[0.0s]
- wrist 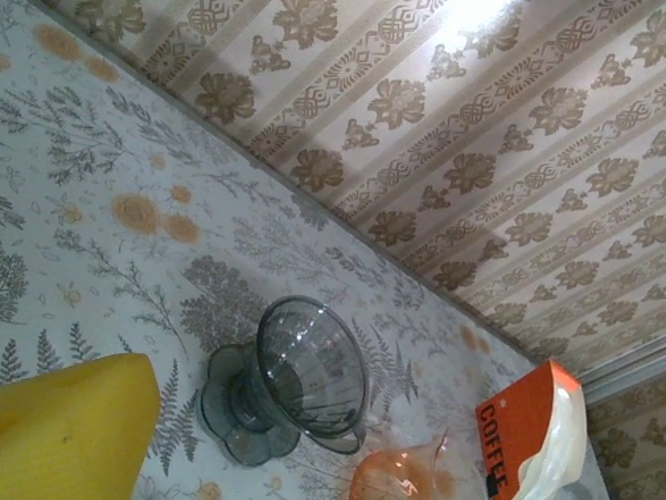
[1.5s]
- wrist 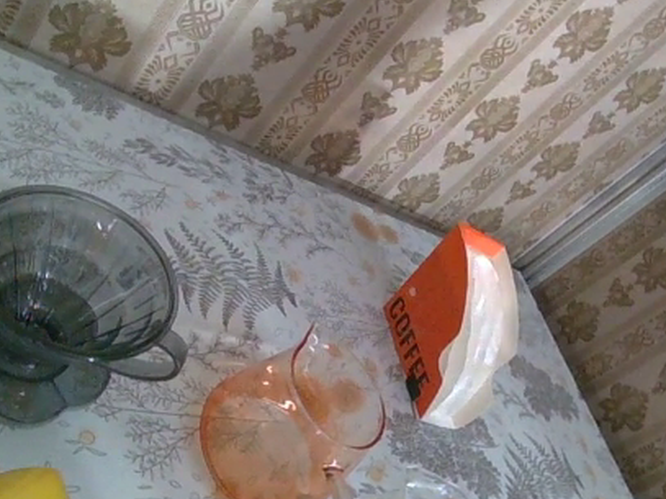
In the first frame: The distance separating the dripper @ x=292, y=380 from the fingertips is 13.8 inches.
